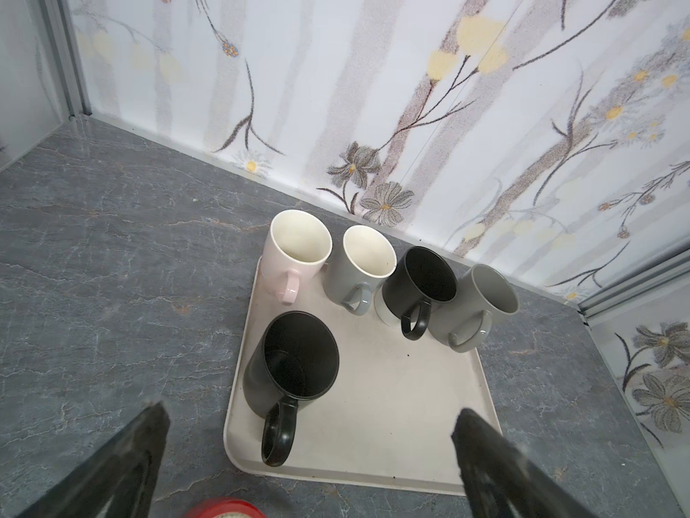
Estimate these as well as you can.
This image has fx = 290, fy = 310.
Which is closest to the gripper fingers — the beige tray at (373, 432) or the grey-handled mug at (462, 320)?
=> beige tray
The black mug at (421, 274) — how far ahead of the fingertips along the approach axis (centimeters)? Just the number.
=> 31.3
Estimate how far the black mug at (421, 274) sits to the left or right of the gripper tips. (Unit: centimeters)
=> 17.2 right
